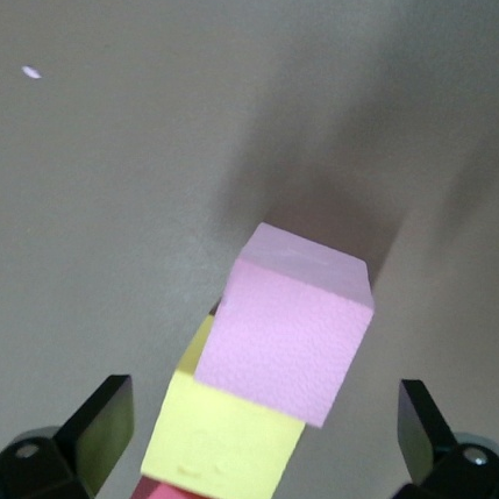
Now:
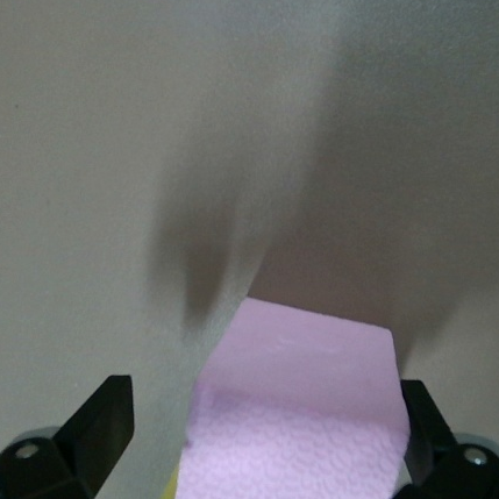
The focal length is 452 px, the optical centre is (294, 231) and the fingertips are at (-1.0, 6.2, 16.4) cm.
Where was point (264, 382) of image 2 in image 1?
[281, 268]
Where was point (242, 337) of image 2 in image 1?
[262, 243]
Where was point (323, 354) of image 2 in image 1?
[319, 263]
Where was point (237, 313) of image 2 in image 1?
[257, 230]
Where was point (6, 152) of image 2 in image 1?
[91, 81]
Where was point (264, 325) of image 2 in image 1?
[277, 240]
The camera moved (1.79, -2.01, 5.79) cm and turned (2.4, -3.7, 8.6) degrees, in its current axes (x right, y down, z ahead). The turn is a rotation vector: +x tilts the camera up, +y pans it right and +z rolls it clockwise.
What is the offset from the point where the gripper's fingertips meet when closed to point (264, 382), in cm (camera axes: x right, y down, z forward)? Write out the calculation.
In image 1: (281, 268)
Lens distortion: small
With the camera's turn undone = (281, 268) rotated by (-2.4, 3.7, -8.6) degrees = (317, 286)
Shift in y = 286 - 382 = -96 px
Pixels from centre = 286 - 231 = 55 px
Depth = (focal length × move down - pixels from centre × move ahead) / shift = (452 × (-2.01) - 55 × 5.79) / (-96) = (-908.52 - 318.45) / (-96) = -1226.97 / (-96) = 12.8 cm
Right of the camera = (x - centre x) × depth / focal length = (264 - 294) × 12.8 / 452 = -0.8 cm
Down from the camera = (y - centre y) × depth / focal length = (382 - 231) × 12.8 / 452 = 4.3 cm
From the fingertips = (right, down, depth) - fingertips = (-0.8, 4.3, 12.8) - (-1.0, 6.2, 16.4) = (0.2, -1.9, -3.6) cm
Between the fingers? no
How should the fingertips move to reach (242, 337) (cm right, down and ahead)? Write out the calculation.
In image 1: (262, 243)
Lens distortion: small
With the camera's turn undone = (262, 243) rotated by (-2.4, 3.7, -8.6) degrees = (295, 264)
Shift in y = 264 - 337 = -73 px
Pixels from centre = 264 - 231 = 33 px
Depth = (focal length × move down - pixels from centre × move ahead) / shift = (452 × (-2.01) - 33 × 5.79) / (-73) = (-908.52 - 191.07) / (-73) = -1099.59 / (-73) = 15.1 cm
Right of the camera = (x - centre x) × depth / focal length = (242 - 294) × 15.1 / 452 = -1.7 cm
Down from the camera = (y - centre y) × depth / focal length = (337 - 231) × 15.1 / 452 = 3.5 cm
From the fingertips = (right, down, depth) - fingertips = (-1.7, 3.5, 15.1) - (-1.0, 6.2, 16.4) = (-0.7, -2.7, -1.3) cm
Between the fingers? no
